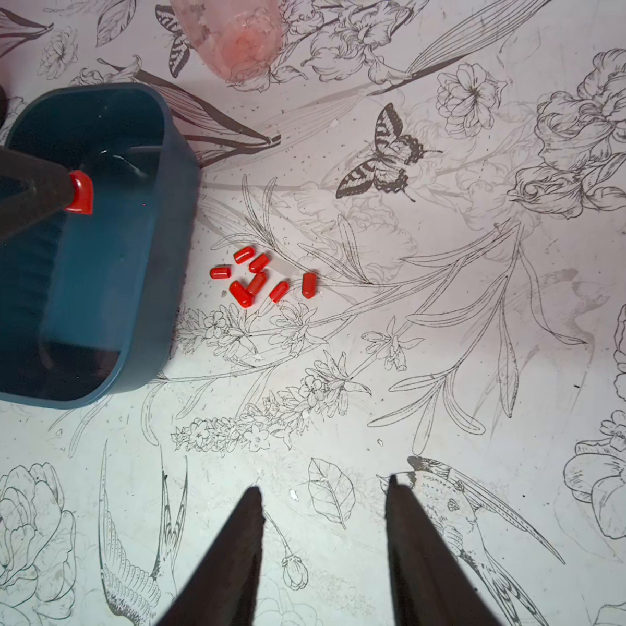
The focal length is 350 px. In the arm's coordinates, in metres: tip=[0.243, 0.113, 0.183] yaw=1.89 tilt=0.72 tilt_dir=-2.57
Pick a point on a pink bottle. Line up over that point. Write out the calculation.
Pink bottle: pixel (249, 35)
Spot straight below the gripper: (377, 436)
Offset right in the image ≈ -0.113 m
Offset up in the image ≈ 0.342 m
Image right, in the arm's axes = (cos(yaw), sin(yaw)) = (cos(1.89), sin(1.89)) = (-0.314, 0.949)
Image up, in the arm's axes = (-sin(yaw), cos(yaw)) = (-0.949, -0.314)
Move = offset right · image right + offset up · image up = -0.113 · (-0.314, 0.949) + 0.342 · (-0.949, -0.314) = (-0.289, -0.215) m
Goal = tip + move = (0.243, 0.113) + (-0.289, -0.215) = (-0.046, -0.102) m
Length of the move = √((-0.289)² + (-0.215)²) = 0.360 m
Lined up before the move (within 0.02 m)? 0.360 ≥ 0.02, so no
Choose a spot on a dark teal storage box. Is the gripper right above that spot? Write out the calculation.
Dark teal storage box: pixel (65, 324)
Spot straight below the gripper: (377, 436)
Offset right in the image ≈ -0.296 m
Offset up in the image ≈ 0.086 m
Image right, in the arm's axes = (cos(yaw), sin(yaw)) = (cos(1.89), sin(1.89)) = (-0.314, 0.949)
Image up, in the arm's axes = (-sin(yaw), cos(yaw)) = (-0.949, -0.314)
Move = offset right · image right + offset up · image up = -0.296 · (-0.314, 0.949) + 0.086 · (-0.949, -0.314) = (0.011, -0.308) m
Goal = tip + move = (0.243, 0.113) + (0.011, -0.308) = (0.254, -0.195) m
Length of the move = √(0.011² + (-0.308)²) = 0.308 m
Lined up (within 0.02 m)? 0.308 ≥ 0.02, so no
